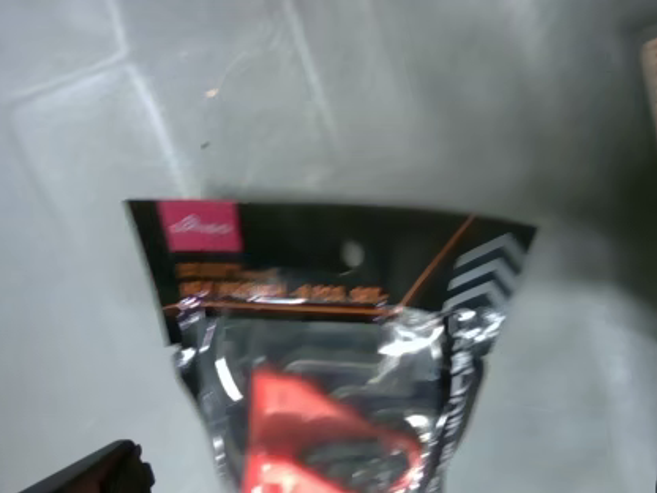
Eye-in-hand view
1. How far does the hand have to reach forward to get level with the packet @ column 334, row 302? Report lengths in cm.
3.0 centimetres
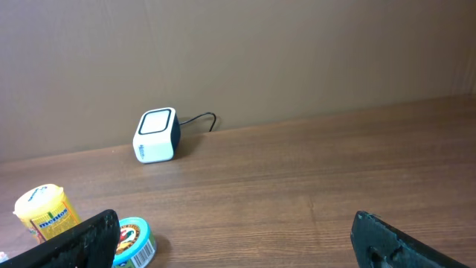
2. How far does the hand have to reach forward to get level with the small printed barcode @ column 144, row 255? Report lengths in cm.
13.5 centimetres
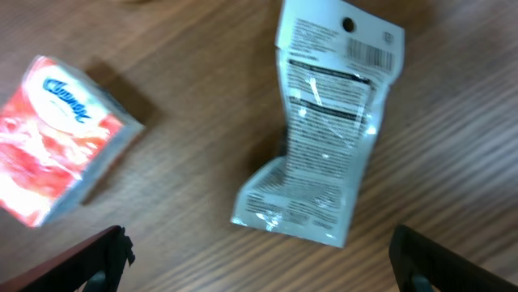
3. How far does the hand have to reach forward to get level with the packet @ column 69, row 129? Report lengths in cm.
4.7 centimetres
